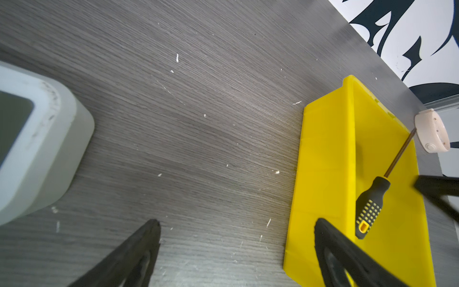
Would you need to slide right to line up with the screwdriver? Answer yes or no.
yes
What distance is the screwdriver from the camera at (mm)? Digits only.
204
